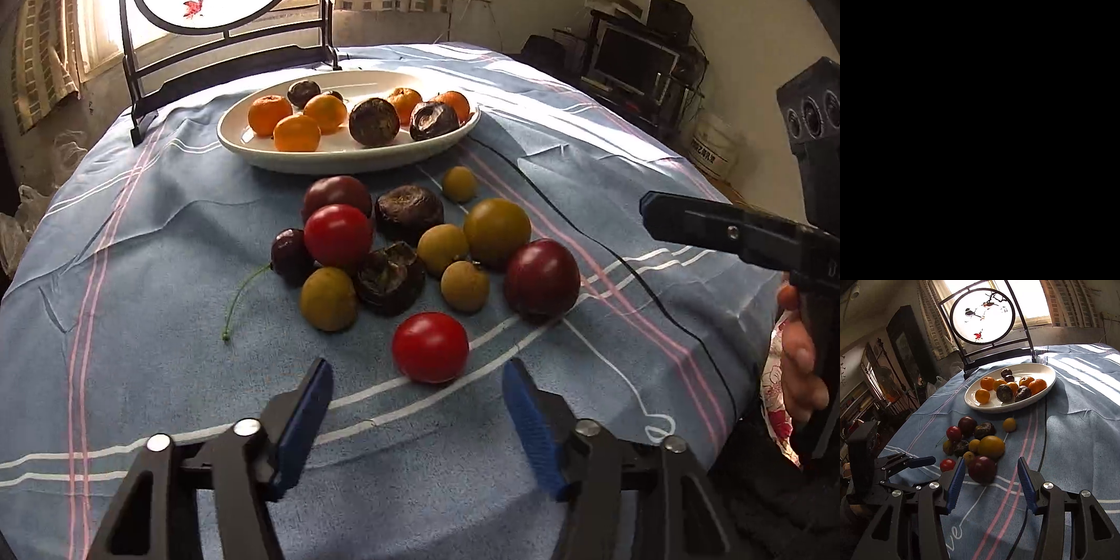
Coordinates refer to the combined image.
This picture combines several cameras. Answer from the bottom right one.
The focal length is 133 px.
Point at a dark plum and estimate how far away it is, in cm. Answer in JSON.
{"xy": [982, 469], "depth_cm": 16.5}
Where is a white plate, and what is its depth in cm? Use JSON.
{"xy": [991, 409], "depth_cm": 26.2}
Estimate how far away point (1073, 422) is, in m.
0.202
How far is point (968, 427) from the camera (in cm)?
26.1
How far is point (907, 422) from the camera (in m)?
0.470
